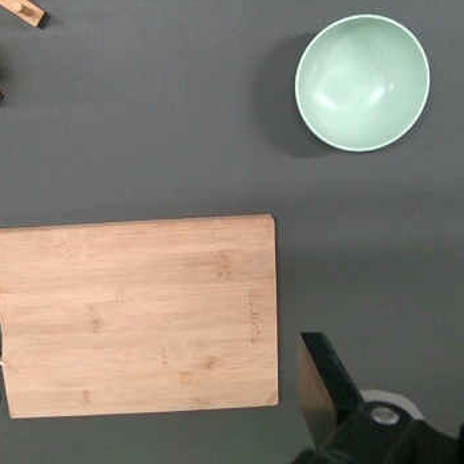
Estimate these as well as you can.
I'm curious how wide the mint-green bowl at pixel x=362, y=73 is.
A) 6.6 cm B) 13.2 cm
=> B) 13.2 cm
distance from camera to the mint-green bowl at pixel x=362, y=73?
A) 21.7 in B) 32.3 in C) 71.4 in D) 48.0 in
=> A) 21.7 in
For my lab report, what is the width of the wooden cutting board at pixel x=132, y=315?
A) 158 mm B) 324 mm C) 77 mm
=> B) 324 mm
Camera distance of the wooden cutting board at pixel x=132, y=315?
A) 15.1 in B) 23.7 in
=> B) 23.7 in
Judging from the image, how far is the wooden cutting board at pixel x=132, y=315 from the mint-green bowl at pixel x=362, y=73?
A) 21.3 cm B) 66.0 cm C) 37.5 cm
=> C) 37.5 cm
